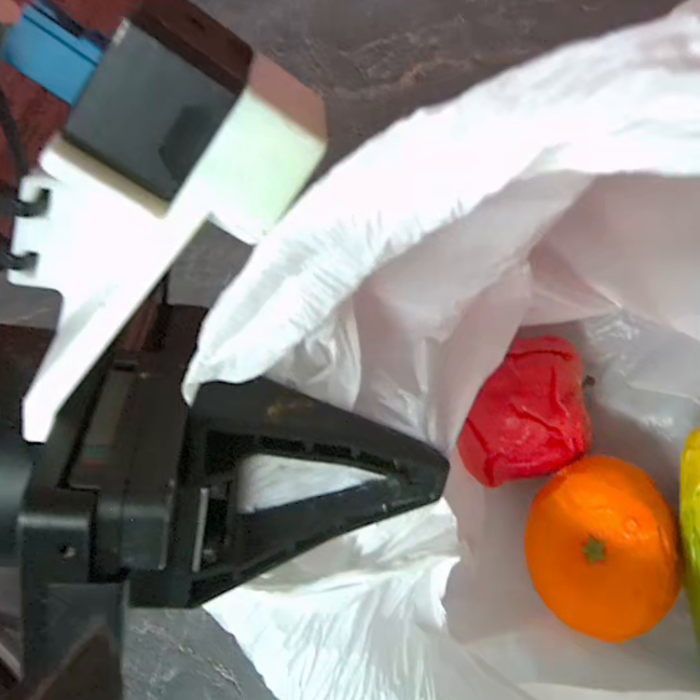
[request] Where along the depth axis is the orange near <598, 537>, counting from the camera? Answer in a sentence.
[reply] The range from the camera to the orange near <598, 537> is 31 centimetres.
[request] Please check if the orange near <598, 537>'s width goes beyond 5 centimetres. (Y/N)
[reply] Y.
